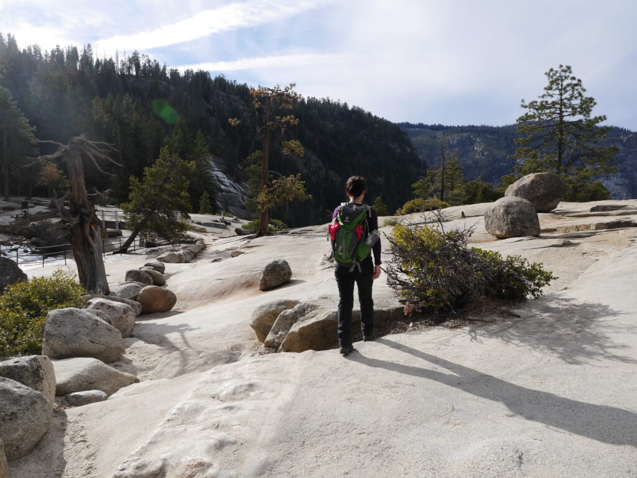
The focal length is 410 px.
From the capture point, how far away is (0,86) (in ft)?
156

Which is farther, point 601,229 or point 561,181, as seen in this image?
point 561,181

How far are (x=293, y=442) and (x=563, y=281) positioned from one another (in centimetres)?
627

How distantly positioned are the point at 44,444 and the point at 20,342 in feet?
14.0

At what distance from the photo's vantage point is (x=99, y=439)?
330 cm

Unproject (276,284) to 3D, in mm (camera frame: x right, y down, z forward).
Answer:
(-1190, 1278, 11641)

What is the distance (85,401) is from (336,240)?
3269 mm

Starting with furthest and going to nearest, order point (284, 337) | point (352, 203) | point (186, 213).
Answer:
1. point (186, 213)
2. point (284, 337)
3. point (352, 203)

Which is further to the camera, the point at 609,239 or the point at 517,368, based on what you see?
the point at 609,239

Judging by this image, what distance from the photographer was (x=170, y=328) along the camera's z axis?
8.99 metres

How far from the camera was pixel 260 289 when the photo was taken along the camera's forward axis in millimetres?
11992

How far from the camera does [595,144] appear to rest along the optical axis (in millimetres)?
35312

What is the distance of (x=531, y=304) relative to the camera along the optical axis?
590 centimetres

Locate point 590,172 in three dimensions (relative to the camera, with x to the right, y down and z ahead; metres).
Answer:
(20.86, -5.09, 31.55)

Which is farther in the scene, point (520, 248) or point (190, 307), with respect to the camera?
point (190, 307)

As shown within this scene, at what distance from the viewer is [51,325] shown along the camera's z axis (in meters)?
6.43

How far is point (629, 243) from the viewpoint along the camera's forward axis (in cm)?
976

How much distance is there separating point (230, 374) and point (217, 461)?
5.22ft

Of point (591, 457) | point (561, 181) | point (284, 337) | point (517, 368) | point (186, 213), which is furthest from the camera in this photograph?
point (186, 213)

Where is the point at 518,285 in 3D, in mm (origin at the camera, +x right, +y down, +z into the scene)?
(2935, 689, 6027)

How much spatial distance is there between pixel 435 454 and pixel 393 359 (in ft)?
5.70

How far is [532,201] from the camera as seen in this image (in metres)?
18.2

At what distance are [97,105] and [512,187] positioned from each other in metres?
73.3
